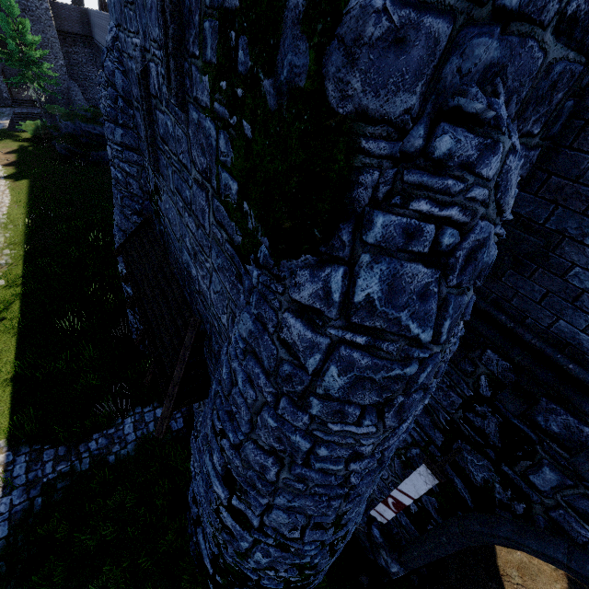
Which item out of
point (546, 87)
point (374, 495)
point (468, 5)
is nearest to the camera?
point (468, 5)

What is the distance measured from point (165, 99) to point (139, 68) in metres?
1.32

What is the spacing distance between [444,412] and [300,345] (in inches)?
169

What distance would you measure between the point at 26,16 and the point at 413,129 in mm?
51257

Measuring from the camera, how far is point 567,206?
3.02 metres

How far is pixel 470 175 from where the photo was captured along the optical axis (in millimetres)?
2027

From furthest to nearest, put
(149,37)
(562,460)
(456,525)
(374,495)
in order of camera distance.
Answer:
(374,495)
(456,525)
(149,37)
(562,460)

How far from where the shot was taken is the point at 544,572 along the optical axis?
29.8ft

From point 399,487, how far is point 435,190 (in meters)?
5.67

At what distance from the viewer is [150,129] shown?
584 cm

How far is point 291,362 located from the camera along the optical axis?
9.30ft

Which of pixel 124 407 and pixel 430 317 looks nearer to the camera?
pixel 430 317

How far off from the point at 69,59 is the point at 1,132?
1805 centimetres

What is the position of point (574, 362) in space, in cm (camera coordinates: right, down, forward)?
(310, 75, 325)

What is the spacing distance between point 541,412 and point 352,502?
2912 millimetres

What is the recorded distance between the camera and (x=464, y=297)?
92.3 inches

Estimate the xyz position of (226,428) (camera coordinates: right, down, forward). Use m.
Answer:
(-0.97, 1.93, 4.24)

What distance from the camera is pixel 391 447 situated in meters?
3.73

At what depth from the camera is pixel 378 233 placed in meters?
2.10

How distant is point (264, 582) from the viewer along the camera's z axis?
209 inches

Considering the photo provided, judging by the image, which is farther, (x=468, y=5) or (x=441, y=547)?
(x=441, y=547)

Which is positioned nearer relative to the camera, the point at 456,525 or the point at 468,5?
the point at 468,5

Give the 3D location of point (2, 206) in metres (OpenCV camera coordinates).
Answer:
(-18.11, -5.45, 18.25)
